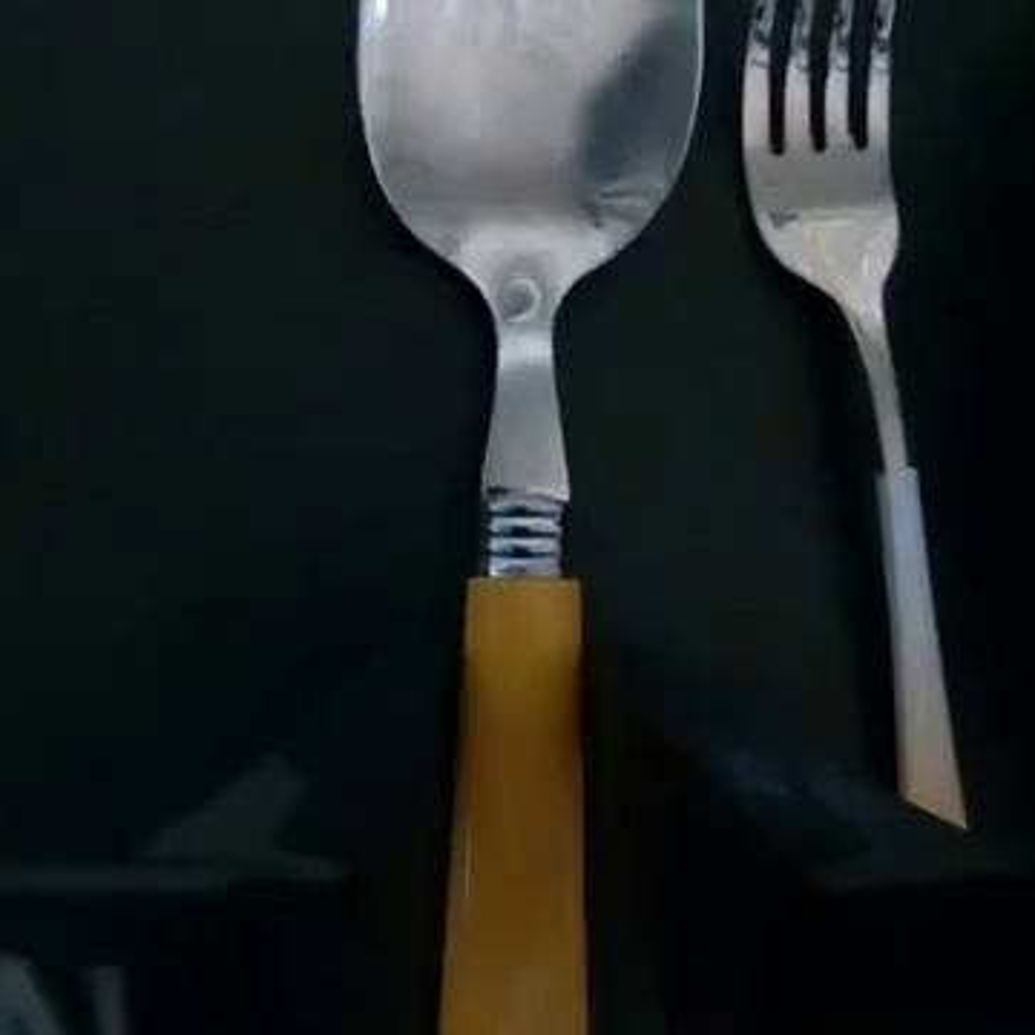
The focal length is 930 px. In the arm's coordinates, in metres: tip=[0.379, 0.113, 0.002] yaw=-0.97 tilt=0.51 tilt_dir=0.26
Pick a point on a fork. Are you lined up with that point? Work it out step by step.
Fork: pixel (866, 343)
Going straight down, the gripper lands at: (527, 689)
Gap right in the picture ≈ 0.046 m
Gap up in the picture ≈ 0.044 m
Picture right, in the arm's axes = (cos(yaw), sin(yaw)) = (cos(-0.97), sin(-0.97)) = (0.565, -0.825)
Picture up, in the arm's axes = (-sin(yaw), cos(yaw)) = (0.825, 0.565)
Move = gap right × picture right + gap up × picture up = 0.046 × (0.565, -0.825) + 0.044 × (0.825, 0.565) = (0.062, -0.013) m
Goal = tip + move = (0.379, 0.113) + (0.062, -0.013) = (0.441, 0.100) m
Length of the move = √(0.062² + (-0.013)²) = 0.063 m
Lined up (within 0.02 m)? 0.063 ≥ 0.02, so no
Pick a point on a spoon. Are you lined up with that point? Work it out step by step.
Spoon: pixel (527, 173)
Going straight down, the gripper lands at: (527, 689)
Gap right in the picture ≈ 0.001 m
Gap up in the picture ≈ 0.063 m
Picture right, in the arm's axes = (cos(yaw), sin(yaw)) = (cos(-0.97), sin(-0.97)) = (0.565, -0.825)
Picture up, in the arm's axes = (-sin(yaw), cos(yaw)) = (0.825, 0.565)
Move = gap right × picture right + gap up × picture up = 0.001 × (0.565, -0.825) + 0.063 × (0.825, 0.565) = (0.053, 0.035) m
Goal = tip + move = (0.379, 0.113) + (0.053, 0.035) = (0.432, 0.148) m
Length of the move = √(0.053² + 0.035²) = 0.064 m
Lined up (within 0.02 m)? 0.064 ≥ 0.02, so no
